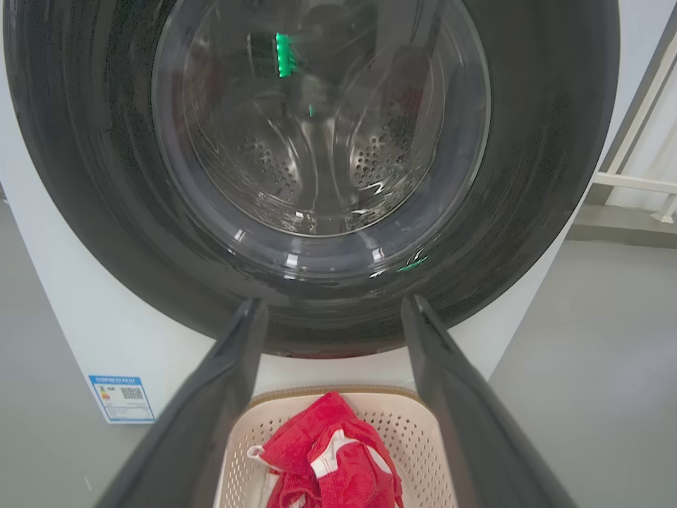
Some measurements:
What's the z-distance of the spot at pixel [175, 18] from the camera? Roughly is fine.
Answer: 259 mm
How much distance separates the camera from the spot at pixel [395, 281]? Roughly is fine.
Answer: 387 mm
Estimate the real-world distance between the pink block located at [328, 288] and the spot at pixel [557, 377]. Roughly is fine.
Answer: not visible
